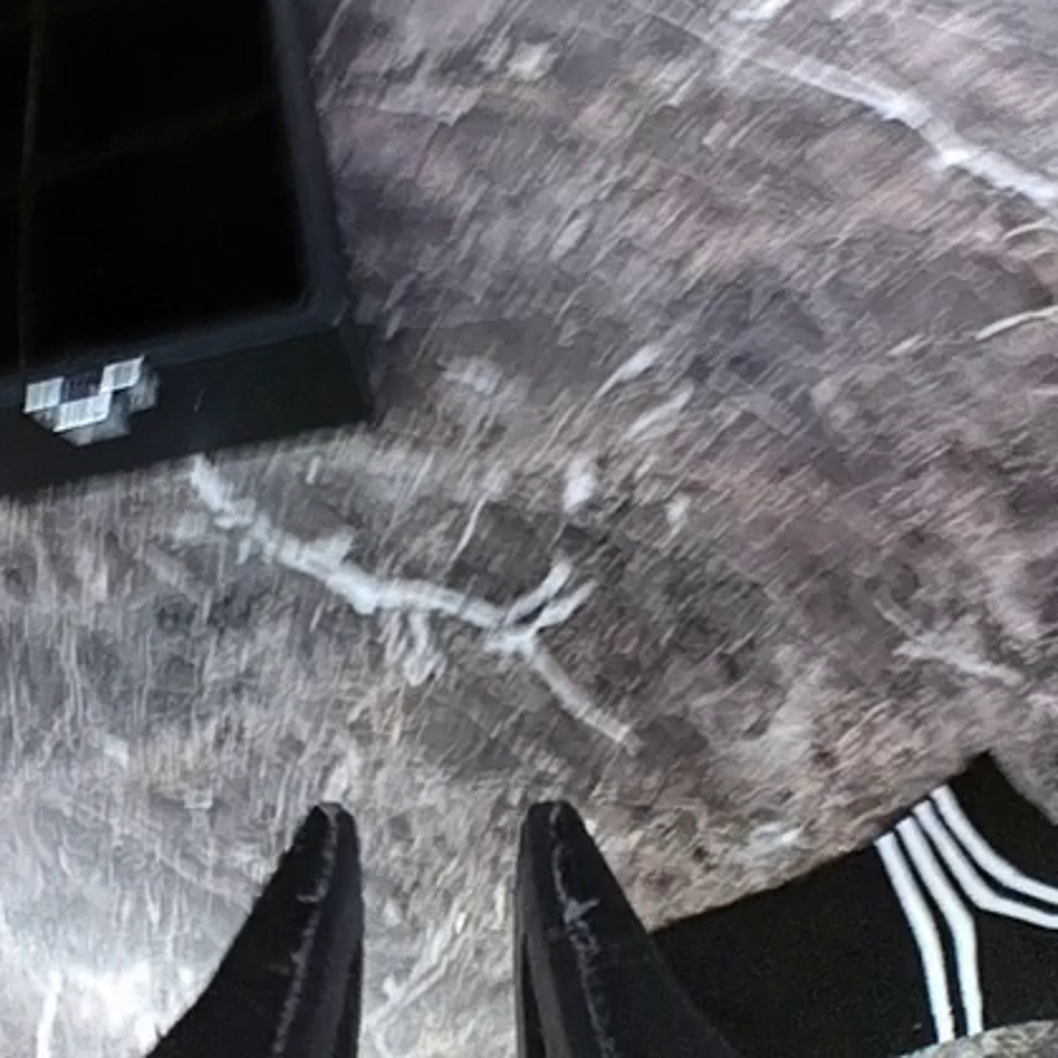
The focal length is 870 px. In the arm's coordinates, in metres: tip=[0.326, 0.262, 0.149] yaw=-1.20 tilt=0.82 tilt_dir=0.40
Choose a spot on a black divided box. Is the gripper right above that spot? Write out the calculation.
Black divided box: pixel (11, 243)
Where the gripper would land: (459, 823)
Gap right in the image ~ -0.136 m
Gap up in the image ~ 0.163 m
Image right, in the arm's axes = (cos(yaw), sin(yaw)) = (cos(-1.20), sin(-1.20)) = (0.362, -0.932)
Image up, in the arm's axes = (-sin(yaw), cos(yaw)) = (0.932, 0.362)
Move = gap right * image right + gap up * image up = -0.136 * (0.362, -0.932) + 0.163 * (0.932, 0.362) = (0.103, 0.186) m
Target = tip + move = (0.326, 0.262) + (0.103, 0.186) = (0.429, 0.448) m
Distance to move = sqrt(0.103**2 + 0.186**2) = 0.213 m
Lined up (within 0.02 m)? 0.213 >= 0.02, so no
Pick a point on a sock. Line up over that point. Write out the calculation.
Sock: pixel (943, 933)
Where the gripper would land: (459, 823)
Gap right in the image ~ 0.149 m
Gap up in the image ~ -0.049 m
Image right, in the arm's axes = (cos(yaw), sin(yaw)) = (cos(-1.20), sin(-1.20)) = (0.362, -0.932)
Image up, in the arm's axes = (-sin(yaw), cos(yaw)) = (0.932, 0.362)
Move = gap right * image right + gap up * image up = 0.149 * (0.362, -0.932) + (-0.049) * (0.932, 0.362) = (0.008, -0.157) m
Target = tip + move = (0.326, 0.262) + (0.008, -0.157) = (0.334, 0.105) m
Distance to move = sqrt(0.008**2 + (-0.157)**2) = 0.157 m
Lined up to begin with (within 0.02 m)? 0.157 >= 0.02, so no
